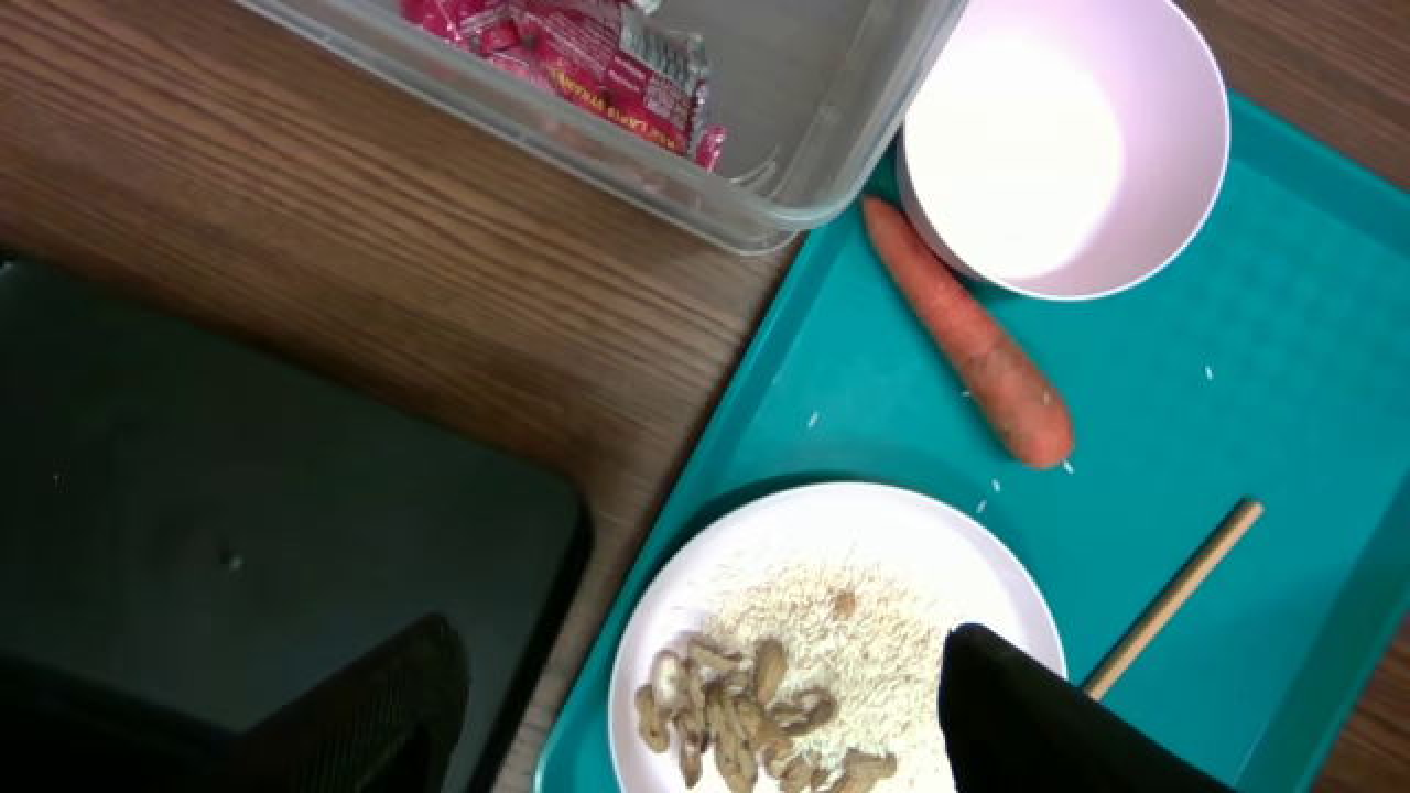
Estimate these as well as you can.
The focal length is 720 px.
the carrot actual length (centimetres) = 12.4
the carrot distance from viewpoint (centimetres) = 27.8
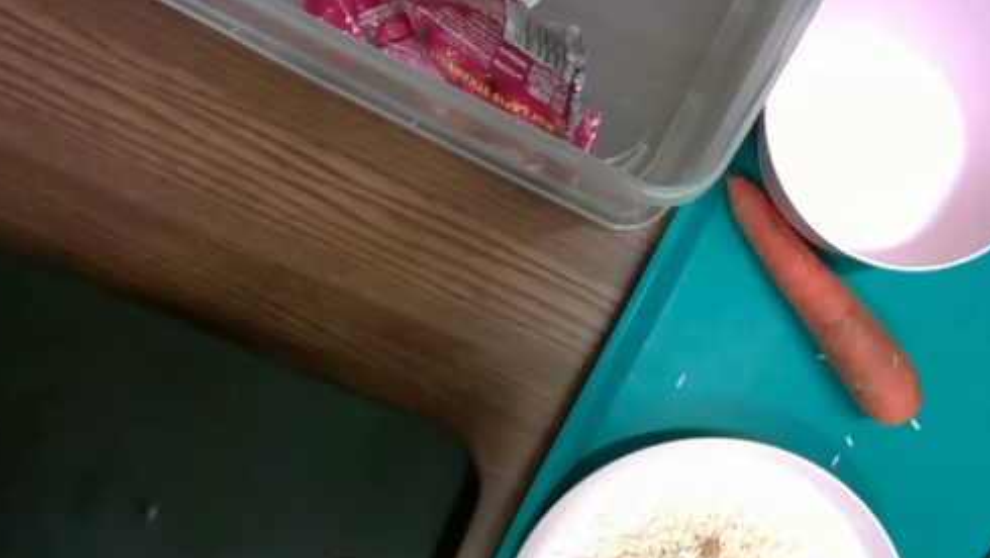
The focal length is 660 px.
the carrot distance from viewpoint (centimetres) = 27.8
